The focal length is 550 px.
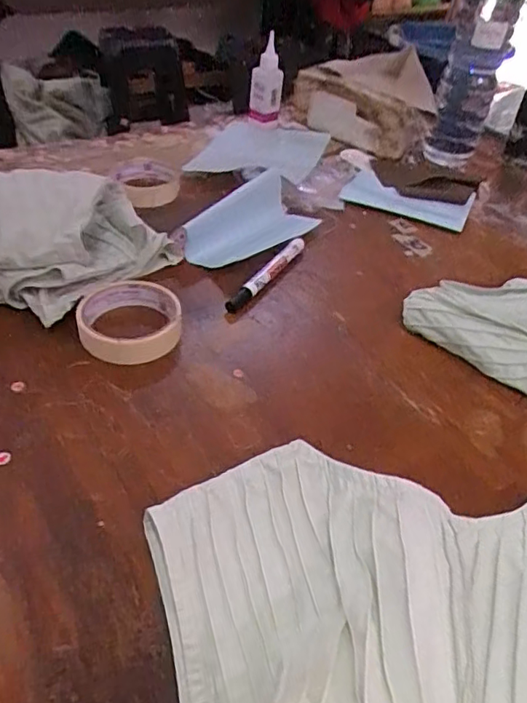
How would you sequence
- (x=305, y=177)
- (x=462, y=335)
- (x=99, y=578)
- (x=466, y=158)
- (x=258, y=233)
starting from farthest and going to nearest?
1. (x=466, y=158)
2. (x=305, y=177)
3. (x=258, y=233)
4. (x=462, y=335)
5. (x=99, y=578)

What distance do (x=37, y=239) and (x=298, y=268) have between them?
10.12 inches

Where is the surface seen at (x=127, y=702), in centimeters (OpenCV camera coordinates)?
(-7.0, 18.1, 28.5)

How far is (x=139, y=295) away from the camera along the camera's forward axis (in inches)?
20.26

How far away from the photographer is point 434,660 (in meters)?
0.256

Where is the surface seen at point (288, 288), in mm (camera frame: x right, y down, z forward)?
(26, -64, 564)

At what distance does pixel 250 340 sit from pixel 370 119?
0.459 meters

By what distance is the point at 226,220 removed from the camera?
60.5 centimetres

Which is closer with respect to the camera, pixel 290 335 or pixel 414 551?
pixel 414 551

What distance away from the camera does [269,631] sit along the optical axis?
31.3cm

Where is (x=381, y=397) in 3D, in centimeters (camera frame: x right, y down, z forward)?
(10.0, 3.9, 46.7)

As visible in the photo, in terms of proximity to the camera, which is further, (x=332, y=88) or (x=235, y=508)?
(x=332, y=88)

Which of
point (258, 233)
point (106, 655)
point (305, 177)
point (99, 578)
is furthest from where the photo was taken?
point (305, 177)

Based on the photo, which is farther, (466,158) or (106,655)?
(466,158)

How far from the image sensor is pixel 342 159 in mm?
782

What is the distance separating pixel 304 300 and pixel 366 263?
0.331ft

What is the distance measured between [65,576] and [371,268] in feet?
1.391

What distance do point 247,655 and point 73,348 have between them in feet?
0.944

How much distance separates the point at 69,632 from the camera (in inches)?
12.23

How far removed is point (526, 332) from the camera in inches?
19.09

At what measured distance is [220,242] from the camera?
0.609 meters

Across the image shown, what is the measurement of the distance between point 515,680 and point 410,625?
87 millimetres

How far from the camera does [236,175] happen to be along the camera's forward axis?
2.256ft
